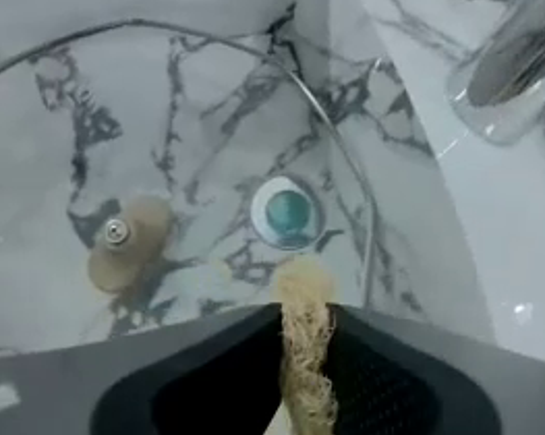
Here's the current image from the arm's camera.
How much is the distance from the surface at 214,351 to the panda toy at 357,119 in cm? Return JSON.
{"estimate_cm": null}
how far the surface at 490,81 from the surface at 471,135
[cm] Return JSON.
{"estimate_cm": 2.7}
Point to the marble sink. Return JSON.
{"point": [467, 137]}
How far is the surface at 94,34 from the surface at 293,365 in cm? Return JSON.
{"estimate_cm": 33.0}
